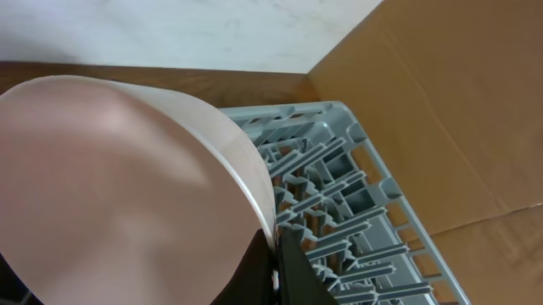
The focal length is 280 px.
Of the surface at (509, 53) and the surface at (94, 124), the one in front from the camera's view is the surface at (94, 124).
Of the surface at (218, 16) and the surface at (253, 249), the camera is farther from the surface at (218, 16).
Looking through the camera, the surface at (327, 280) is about 344mm away.
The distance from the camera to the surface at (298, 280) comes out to 60mm.
